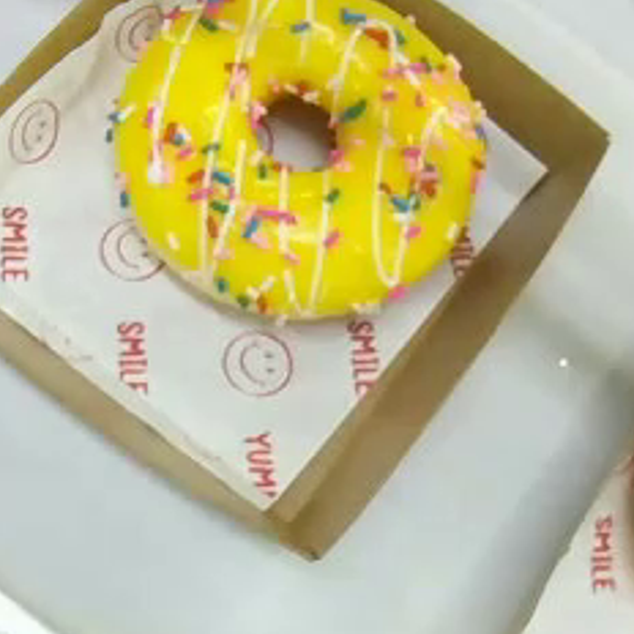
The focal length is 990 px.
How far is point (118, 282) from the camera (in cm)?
25.3
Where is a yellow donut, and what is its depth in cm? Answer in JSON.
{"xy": [280, 241], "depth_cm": 22.6}
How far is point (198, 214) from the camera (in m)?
0.226
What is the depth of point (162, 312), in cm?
25.2
